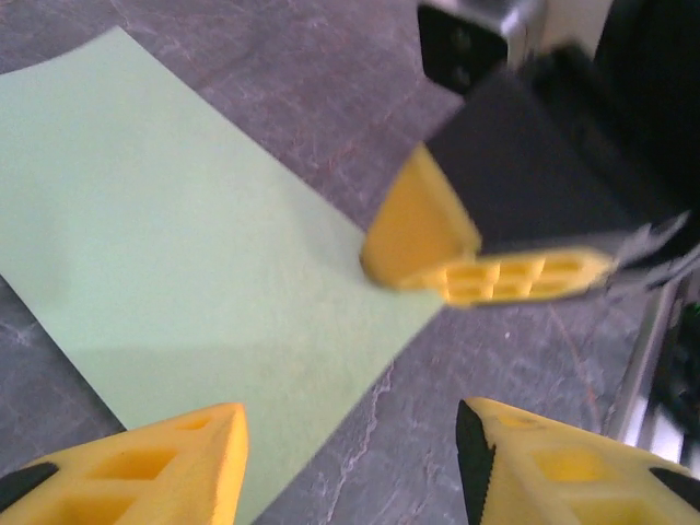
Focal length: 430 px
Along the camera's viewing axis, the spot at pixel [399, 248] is 12 cm out.
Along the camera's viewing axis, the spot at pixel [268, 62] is 28 cm out.
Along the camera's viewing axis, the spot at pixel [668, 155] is 10 cm out.
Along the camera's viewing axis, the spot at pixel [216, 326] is 16 cm out.
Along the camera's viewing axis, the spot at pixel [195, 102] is 22 cm out.
